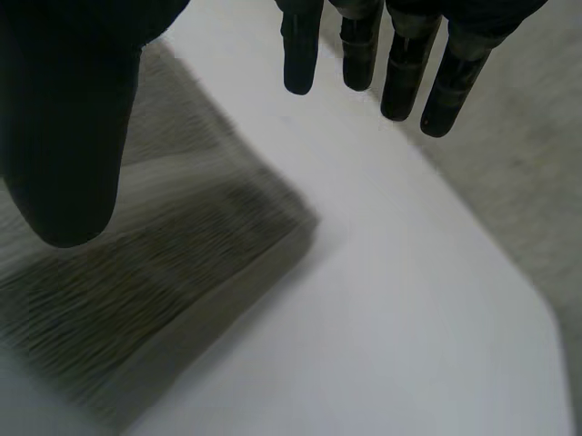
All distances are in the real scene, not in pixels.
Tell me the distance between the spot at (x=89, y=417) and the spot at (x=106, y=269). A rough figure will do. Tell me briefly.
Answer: Roughly 6 centimetres in a straight line.
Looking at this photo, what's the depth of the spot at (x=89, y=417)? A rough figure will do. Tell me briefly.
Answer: Close to 13 centimetres.
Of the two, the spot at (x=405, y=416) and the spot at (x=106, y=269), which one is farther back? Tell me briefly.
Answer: the spot at (x=405, y=416)
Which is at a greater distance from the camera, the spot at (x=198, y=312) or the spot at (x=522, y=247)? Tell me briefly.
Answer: the spot at (x=522, y=247)
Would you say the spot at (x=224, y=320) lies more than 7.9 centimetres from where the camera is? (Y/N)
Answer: Y
